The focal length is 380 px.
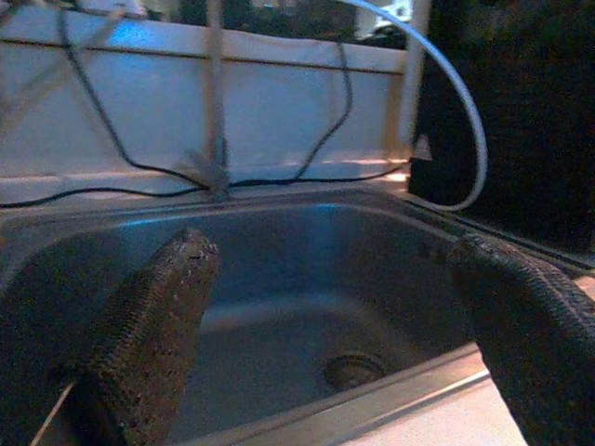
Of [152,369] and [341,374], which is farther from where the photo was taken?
[341,374]

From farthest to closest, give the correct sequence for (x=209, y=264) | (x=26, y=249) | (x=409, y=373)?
(x=26, y=249), (x=409, y=373), (x=209, y=264)

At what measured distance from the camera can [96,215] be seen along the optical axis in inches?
18.40

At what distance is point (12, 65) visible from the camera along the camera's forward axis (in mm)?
424

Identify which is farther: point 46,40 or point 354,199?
point 354,199

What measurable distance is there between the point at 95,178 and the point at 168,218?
0.418 ft

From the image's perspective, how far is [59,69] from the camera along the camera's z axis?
1.456ft

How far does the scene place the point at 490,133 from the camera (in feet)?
1.52

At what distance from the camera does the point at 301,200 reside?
571 mm

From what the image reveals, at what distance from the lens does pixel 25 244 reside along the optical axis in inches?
15.24

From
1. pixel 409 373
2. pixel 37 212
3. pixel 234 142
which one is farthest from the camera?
pixel 234 142

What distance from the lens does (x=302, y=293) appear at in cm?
58.6

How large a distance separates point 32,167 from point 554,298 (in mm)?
579

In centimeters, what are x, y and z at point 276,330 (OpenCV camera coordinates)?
(-3.4, 15.4, 54.8)

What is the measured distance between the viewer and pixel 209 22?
485mm

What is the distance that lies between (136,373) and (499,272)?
0.07 metres

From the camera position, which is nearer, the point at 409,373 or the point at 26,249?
the point at 409,373

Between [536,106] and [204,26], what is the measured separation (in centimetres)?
41.7

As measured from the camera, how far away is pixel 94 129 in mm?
488

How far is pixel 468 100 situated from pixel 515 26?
0.13 metres

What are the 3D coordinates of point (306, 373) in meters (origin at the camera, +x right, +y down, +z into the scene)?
(0.009, 0.192, 0.482)

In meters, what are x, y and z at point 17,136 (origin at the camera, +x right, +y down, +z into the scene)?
(-0.348, -0.110, 0.457)
